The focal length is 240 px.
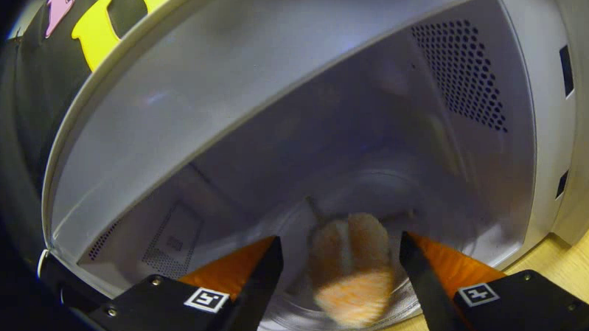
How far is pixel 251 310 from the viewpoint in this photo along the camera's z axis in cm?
8.5

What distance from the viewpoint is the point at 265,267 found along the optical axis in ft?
0.392

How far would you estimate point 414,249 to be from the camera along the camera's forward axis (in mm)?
117

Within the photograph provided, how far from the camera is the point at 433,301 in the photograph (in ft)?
0.250

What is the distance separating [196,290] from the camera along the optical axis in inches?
3.09

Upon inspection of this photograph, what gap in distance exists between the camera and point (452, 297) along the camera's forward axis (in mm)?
65

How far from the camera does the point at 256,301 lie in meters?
0.095

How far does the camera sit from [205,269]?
0.348 feet

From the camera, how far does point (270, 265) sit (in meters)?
0.130
